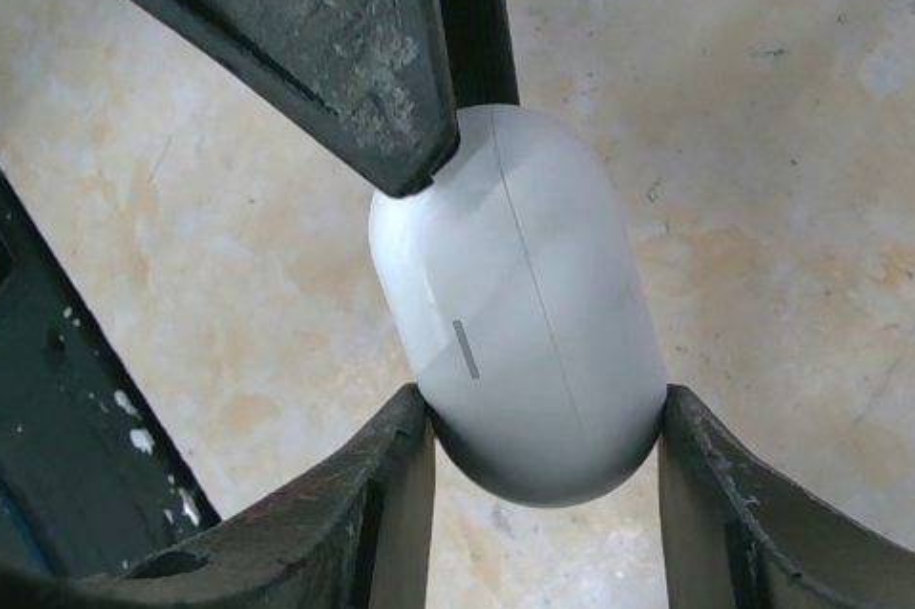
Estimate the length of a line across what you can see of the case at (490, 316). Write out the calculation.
True size ≈ 3.8 cm
Edge pixels: (405, 347), (637, 265)
Size in the image = sqrt((637 - 405)^2 + (347 - 265)^2) = 246 px
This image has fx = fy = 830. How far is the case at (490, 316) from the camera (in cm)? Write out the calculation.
Distance = focal length * true size / size in the image = 830 * 3.8 / 246 = 12.8 cm
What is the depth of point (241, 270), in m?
0.29
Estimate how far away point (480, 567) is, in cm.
24.3
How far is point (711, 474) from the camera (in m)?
0.10
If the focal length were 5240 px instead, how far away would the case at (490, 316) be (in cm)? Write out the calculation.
Distance = focal length * true size / size in the image = 5240 * 3.8 / 246 = 80.9 cm
